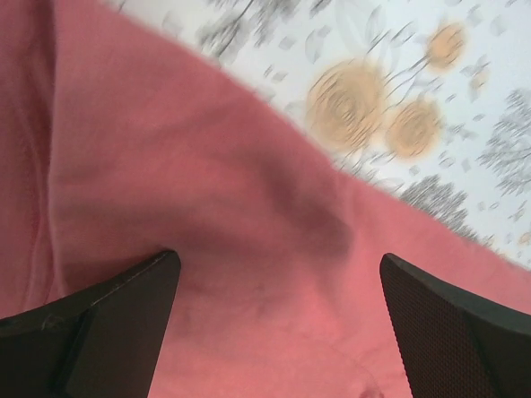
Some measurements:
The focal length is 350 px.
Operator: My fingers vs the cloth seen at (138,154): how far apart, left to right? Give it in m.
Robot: 0.048 meters left.
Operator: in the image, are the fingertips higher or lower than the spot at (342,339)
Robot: Higher.
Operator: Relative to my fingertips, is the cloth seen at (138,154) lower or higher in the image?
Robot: Higher.
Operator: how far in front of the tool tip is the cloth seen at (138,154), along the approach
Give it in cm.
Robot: 1.3 centimeters.
